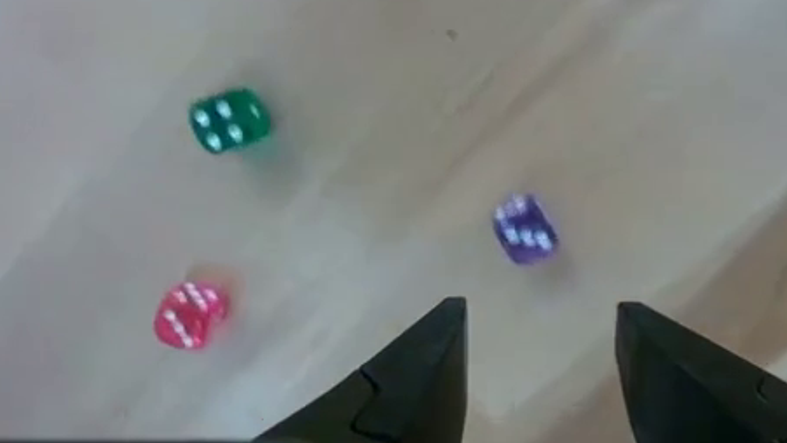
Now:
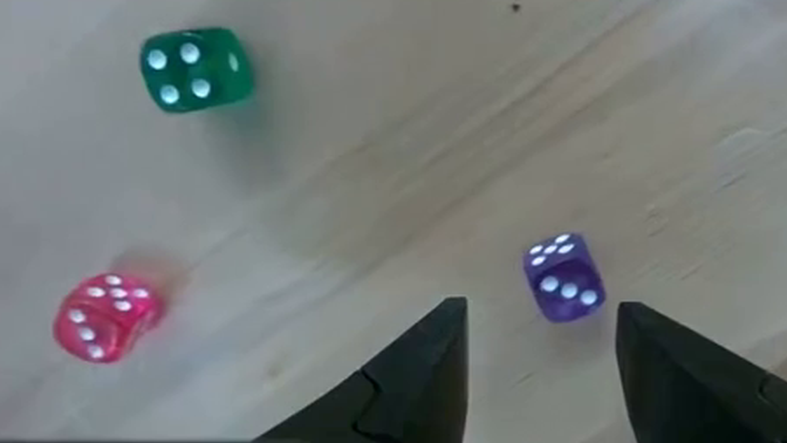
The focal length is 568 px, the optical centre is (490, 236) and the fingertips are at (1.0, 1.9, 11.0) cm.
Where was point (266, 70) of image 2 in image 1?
[278, 112]
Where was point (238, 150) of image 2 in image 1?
[266, 174]
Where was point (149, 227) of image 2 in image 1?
[209, 242]
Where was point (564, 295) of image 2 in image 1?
[526, 243]
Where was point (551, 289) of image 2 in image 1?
[514, 240]
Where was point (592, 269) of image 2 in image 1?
[543, 219]
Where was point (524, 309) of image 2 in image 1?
[498, 259]
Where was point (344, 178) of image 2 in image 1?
[347, 183]
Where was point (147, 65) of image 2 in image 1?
[195, 121]
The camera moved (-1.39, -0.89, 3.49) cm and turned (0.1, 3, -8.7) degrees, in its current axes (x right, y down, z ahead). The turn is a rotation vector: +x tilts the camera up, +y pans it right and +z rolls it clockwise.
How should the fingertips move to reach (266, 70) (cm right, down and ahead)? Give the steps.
In image 1: (278, 112)
Lens distortion: small
With the camera's turn undone = (278, 112) rotated by (-0.1, -3, 8.7) degrees = (265, 77)
Disparity in y = 77 - 70 = 7 px, too small to triangulate
Depth by eye ≈ 11.0 cm
Right of the camera = (x - centre x) · depth / focal length = (266 - 490) · 11.0 / 568 = -4.3 cm
Down from the camera = (y - centre y) · depth / focal length = (70 - 236) · 11.0 / 568 = -3.2 cm
From the fingertips = (right, down, depth) - fingertips = (-4.3, -3.2, 11.0) - (1.0, 1.9, 11.0) = (-5.3, -5.1, 0.0) cm
Is that point where the fingertips would close? no
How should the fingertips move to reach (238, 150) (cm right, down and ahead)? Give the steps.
In image 1: (266, 174)
Lens distortion: small
With the camera's turn undone = (266, 174) rotated by (-0.1, -3, 8.7) degrees = (243, 137)
Disparity in y = 137 - 150 = -13 px
Pixels from centre = 137 - 236 = -99 px
Depth = (focal length · move down - pixels from centre · move ahead) / disparity = (568 · (-0.89) - (-99) · 3.49) / (-13) = (-505.52 - (-345.51)) / (-13) = -160.01 / (-13) = 12.3 cm
Right of the camera = (x - centre x) · depth / focal length = (238 - 490) · 12.3 / 568 = -5.5 cm
Down from the camera = (y - centre y) · depth / focal length = (150 - 236) · 12.3 / 568 = -1.9 cm
From the fingertips = (right, down, depth) - fingertips = (-5.5, -1.9, 12.3) - (1.0, 1.9, 11.0) = (-6.5, -3.8, 1.3) cm
Is that point where the fingertips would close? no
